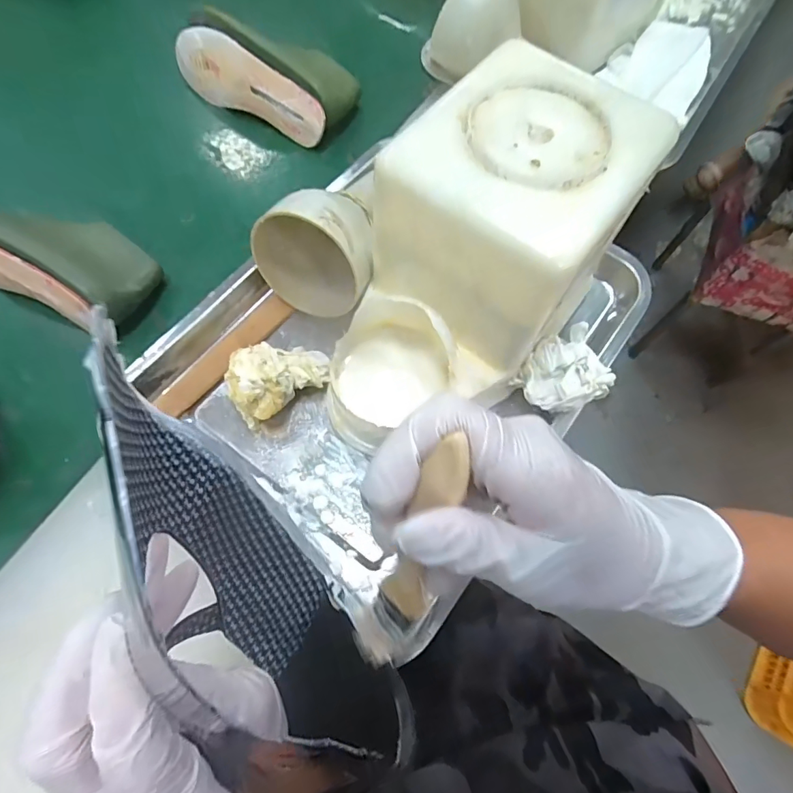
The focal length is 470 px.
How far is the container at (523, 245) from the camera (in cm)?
32.4
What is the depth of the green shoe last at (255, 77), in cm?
55.1
